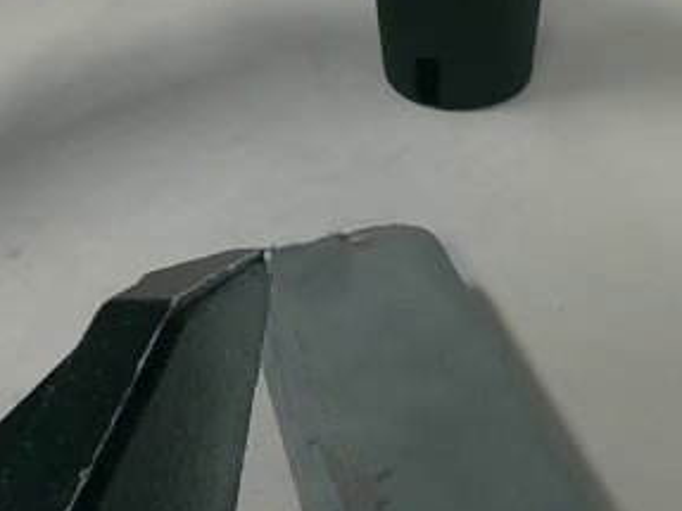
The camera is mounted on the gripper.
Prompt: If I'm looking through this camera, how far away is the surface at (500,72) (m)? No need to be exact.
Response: About 0.32 meters

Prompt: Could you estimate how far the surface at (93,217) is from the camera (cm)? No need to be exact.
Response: About 29 centimeters

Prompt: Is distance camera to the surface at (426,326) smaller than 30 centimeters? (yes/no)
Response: Yes

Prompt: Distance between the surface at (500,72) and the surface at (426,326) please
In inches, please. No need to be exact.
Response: About 5 inches

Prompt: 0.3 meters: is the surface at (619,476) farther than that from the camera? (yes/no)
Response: No

